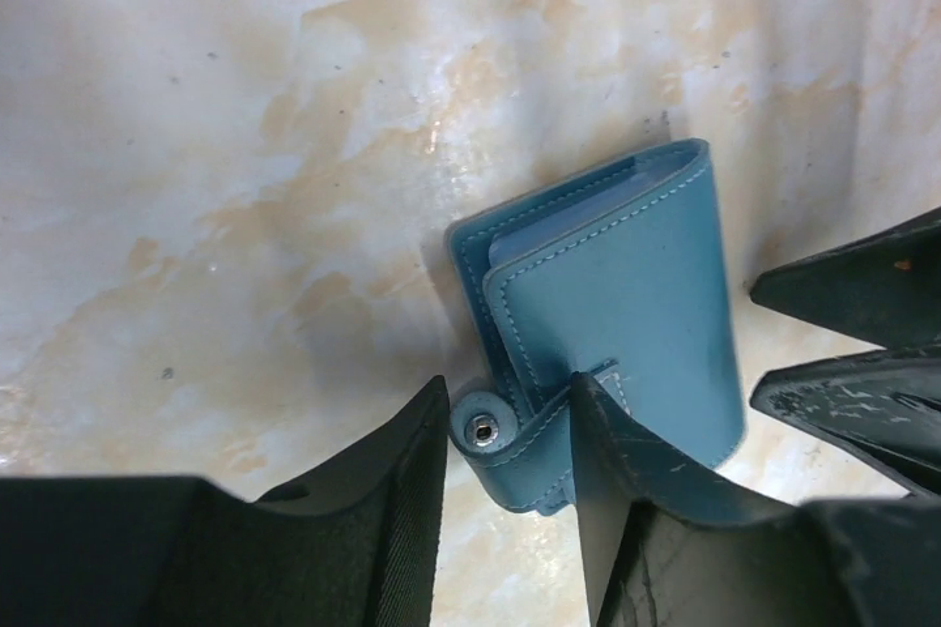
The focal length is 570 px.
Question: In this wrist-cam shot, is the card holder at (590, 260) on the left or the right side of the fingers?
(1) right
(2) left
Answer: (1) right

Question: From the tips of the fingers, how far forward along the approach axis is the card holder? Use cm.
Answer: 1.8 cm.

